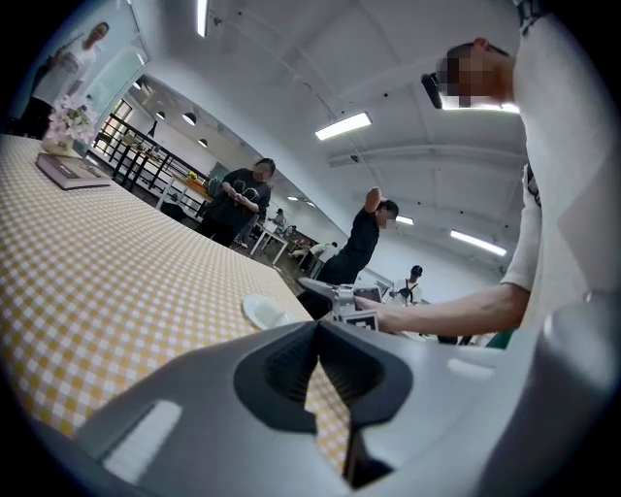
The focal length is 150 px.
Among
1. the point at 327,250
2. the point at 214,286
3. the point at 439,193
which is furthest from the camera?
the point at 327,250

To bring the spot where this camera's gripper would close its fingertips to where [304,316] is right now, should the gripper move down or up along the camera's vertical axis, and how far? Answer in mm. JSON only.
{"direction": "down", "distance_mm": 187}

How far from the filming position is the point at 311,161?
12.178 feet

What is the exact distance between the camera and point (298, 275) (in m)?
4.228

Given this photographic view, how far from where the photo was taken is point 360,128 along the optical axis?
94.64 inches

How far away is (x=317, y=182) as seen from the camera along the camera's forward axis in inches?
160.83

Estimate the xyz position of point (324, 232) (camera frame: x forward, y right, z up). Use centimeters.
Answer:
(533.3, 42.4, 58.4)

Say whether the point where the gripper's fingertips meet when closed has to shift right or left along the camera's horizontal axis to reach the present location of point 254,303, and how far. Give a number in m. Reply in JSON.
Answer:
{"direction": "left", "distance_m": 0.164}

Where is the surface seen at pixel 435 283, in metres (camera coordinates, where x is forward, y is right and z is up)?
(3.296, 3.358, -0.980)

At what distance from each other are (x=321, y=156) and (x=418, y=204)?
114.04 inches

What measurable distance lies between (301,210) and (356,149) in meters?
4.294

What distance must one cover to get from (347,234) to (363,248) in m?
3.989

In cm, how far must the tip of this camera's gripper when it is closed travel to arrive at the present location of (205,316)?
23.6

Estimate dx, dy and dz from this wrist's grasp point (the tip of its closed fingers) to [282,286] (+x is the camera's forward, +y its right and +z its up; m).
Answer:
(0.533, -0.144, -0.121)

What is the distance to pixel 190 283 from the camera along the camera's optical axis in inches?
10.22

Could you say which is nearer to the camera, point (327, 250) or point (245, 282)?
point (245, 282)

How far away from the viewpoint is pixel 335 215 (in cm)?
484.4

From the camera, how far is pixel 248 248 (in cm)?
362.1

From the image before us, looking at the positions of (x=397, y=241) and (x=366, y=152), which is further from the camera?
(x=397, y=241)

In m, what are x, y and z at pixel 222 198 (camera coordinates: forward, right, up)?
(1.335, -0.933, 0.517)

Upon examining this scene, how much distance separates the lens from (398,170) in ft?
9.040

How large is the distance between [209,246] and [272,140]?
3.620m

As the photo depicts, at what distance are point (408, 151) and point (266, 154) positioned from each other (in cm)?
304.3

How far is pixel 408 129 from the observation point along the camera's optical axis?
1.831 metres

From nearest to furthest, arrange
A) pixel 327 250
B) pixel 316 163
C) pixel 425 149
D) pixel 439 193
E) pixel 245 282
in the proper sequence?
pixel 245 282 < pixel 425 149 < pixel 439 193 < pixel 316 163 < pixel 327 250

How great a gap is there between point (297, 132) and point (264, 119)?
0.867 meters

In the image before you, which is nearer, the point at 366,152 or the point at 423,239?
the point at 366,152
